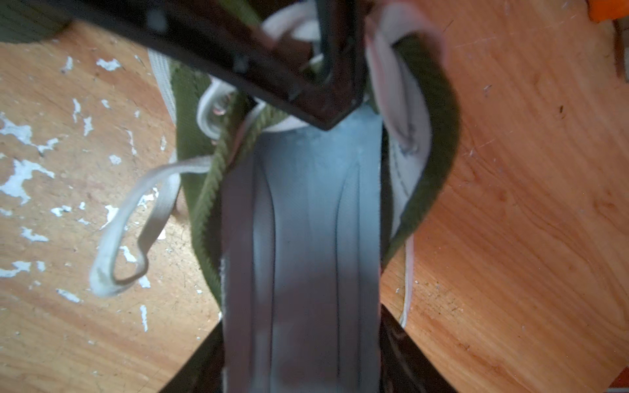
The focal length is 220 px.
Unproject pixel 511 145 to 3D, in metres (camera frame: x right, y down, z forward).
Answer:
(0.158, -0.033, 0.170)

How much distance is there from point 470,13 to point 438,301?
0.20 m

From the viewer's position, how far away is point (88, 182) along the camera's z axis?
0.435 feet

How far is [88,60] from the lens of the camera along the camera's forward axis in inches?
4.80

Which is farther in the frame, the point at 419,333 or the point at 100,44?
the point at 419,333

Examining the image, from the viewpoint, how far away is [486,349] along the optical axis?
0.20 metres

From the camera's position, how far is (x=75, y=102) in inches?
4.90

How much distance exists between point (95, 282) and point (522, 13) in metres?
0.33

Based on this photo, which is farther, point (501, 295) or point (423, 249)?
point (501, 295)

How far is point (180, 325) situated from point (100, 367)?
60 millimetres

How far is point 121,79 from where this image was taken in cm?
12.6

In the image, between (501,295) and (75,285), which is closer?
(75,285)

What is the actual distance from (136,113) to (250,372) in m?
0.14

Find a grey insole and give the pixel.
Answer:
(306, 220)

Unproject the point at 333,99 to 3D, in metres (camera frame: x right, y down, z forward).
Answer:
(0.007, -0.024, 0.061)

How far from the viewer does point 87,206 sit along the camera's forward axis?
0.14 metres

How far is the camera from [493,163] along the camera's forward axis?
0.560ft

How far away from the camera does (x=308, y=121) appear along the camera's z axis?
62 mm
